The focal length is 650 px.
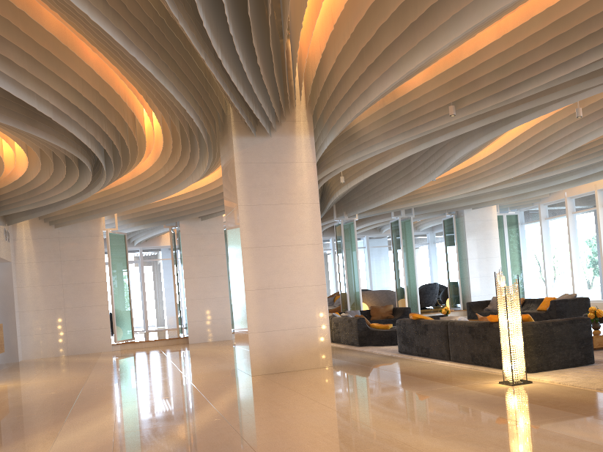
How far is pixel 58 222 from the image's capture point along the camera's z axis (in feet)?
59.0

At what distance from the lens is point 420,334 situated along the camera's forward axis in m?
9.76

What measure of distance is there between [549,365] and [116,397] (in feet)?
17.7

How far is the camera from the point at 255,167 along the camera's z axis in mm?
9791

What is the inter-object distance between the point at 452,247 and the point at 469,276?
4.04 feet

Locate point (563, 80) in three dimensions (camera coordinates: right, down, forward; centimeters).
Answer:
(328, -181, 812)

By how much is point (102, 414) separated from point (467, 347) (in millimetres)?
4580

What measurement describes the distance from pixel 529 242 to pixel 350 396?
1729 centimetres

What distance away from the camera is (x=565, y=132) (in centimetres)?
1198

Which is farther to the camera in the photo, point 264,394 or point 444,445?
point 264,394

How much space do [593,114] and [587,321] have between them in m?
4.98

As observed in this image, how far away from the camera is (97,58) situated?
26.4ft

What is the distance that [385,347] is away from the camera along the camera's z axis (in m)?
11.9

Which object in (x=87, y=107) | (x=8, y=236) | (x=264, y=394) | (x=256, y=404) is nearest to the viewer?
(x=256, y=404)

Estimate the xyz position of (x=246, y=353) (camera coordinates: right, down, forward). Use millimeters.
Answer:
(-824, 1910, 9677)

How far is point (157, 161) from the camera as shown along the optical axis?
13320 millimetres

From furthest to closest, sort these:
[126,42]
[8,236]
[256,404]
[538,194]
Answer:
[538,194]
[8,236]
[256,404]
[126,42]

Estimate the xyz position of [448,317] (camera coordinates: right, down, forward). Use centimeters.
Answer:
(220, 136, 952)

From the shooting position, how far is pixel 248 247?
31.5 feet

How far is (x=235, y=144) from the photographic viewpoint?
32.0 ft

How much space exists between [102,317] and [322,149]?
10054mm

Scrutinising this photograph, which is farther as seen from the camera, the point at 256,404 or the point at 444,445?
the point at 256,404

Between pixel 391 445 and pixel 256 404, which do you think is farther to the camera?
pixel 256 404
